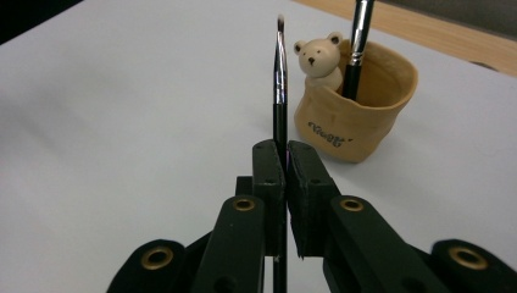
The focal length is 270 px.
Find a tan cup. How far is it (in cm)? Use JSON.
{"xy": [345, 125], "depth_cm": 19.6}
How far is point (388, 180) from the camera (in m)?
0.228
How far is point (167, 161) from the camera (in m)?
0.255
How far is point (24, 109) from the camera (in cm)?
30.8
